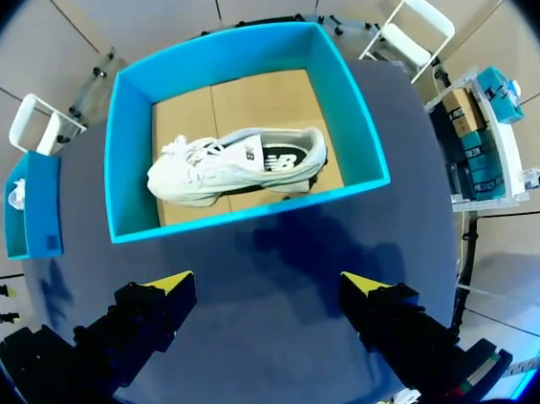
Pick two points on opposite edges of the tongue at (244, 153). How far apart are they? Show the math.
Physical size ≈ 4.7 cm
Endpoints: (226, 156), (262, 152)
Apparent size = sqrt((262 - 226)^2 + (156 - 152)^2) = 36 px
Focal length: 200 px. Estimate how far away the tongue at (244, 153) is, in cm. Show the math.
Depth = focal length * physical size / apparent size = 200 * 4.7 / 36 = 26.1 cm
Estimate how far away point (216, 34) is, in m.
0.234
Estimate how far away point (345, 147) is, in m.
0.306
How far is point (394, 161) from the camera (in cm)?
36.0
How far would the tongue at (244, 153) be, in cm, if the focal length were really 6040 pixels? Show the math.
Depth = focal length * physical size / apparent size = 6040 * 4.7 / 36 = 788.6 cm
